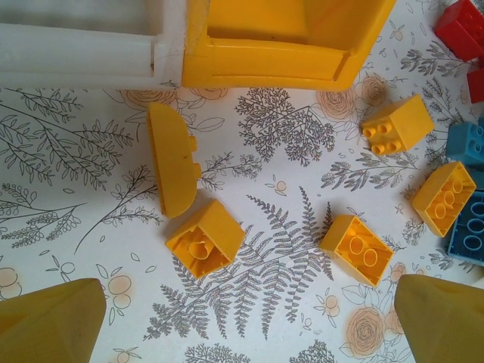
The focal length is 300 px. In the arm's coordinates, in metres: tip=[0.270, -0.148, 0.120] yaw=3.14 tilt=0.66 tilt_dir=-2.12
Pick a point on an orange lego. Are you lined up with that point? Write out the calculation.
Orange lego: pixel (350, 243)
Going straight down, the gripper lands at: (193, 253)
Gap right in the image ≈ 0.113 m
Gap up in the image ≈ 0.000 m
Image right, in the arm's axes = (cos(yaw), sin(yaw)) = (cos(3.14), sin(3.14)) = (-1.000, 0.002)
Image up, in the arm's axes = (-sin(yaw), cos(yaw)) = (-0.002, -1.000)
Move = gap right * image right + gap up * image up = 0.113 * (-1.000, 0.002) + 0.000 * (-0.002, -1.000) = (-0.113, 0.000) m
Goal = tip + move = (0.270, -0.148) + (-0.113, 0.000) = (0.157, -0.148) m
Distance to move = sqrt((-0.113)^2 + 0.000^2) = 0.113 m
Lined up (within 0.02 m)? 0.113 >= 0.02, so no
